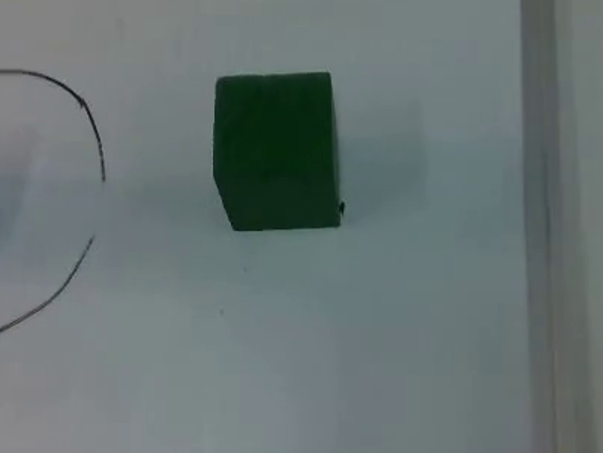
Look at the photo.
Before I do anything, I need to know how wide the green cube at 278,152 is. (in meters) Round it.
To grasp the green cube at 278,152, the gripper must open about 0.05 meters.
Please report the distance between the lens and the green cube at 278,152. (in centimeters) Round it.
The z-distance from the camera to the green cube at 278,152 is 36 centimeters.
